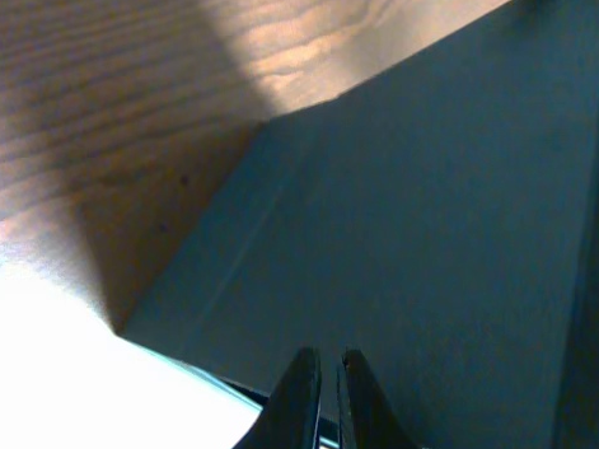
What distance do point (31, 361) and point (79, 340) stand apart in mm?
25

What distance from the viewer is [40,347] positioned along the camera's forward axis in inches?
9.63

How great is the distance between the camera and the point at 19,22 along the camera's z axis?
24.4 centimetres

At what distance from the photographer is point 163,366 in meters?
0.291

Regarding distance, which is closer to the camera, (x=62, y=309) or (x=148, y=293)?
(x=62, y=309)

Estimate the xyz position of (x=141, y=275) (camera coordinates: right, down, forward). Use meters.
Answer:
(-0.104, 0.034, 0.284)

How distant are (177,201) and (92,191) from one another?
5.6 centimetres

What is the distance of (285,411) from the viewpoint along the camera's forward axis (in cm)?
6.4

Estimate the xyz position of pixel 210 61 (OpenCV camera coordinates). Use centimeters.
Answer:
(-6.8, -12.6, 32.5)

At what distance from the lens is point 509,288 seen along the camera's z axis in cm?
9.5

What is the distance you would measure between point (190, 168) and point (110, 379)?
0.150 metres

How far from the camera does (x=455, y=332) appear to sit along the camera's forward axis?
0.098m

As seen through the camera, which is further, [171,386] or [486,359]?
[171,386]

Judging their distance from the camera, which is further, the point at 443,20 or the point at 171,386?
the point at 443,20

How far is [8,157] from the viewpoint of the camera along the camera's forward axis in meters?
0.238

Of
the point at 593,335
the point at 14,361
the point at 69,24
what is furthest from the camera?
the point at 69,24

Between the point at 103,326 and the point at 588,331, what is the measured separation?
26.4 centimetres

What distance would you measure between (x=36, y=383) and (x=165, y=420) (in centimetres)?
8.7

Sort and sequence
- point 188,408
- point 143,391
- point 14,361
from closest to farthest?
point 14,361 → point 143,391 → point 188,408

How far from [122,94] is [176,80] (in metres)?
0.042

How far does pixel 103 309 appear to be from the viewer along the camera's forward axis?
0.268 m

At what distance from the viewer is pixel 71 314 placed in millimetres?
256

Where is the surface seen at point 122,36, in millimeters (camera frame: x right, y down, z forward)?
(-116, -125, 282)
